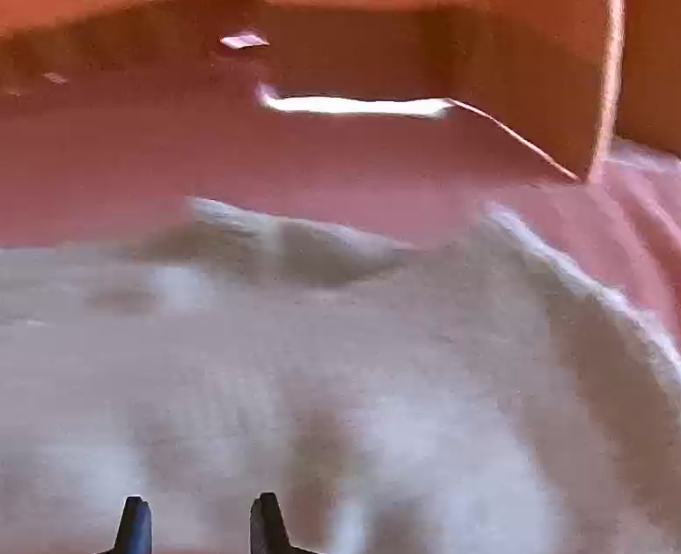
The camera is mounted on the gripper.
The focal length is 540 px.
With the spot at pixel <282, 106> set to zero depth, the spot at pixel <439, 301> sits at -15.1 cm.
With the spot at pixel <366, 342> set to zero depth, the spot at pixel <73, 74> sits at 18.7 cm.
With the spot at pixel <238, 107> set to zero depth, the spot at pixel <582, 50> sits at -9.1 cm.
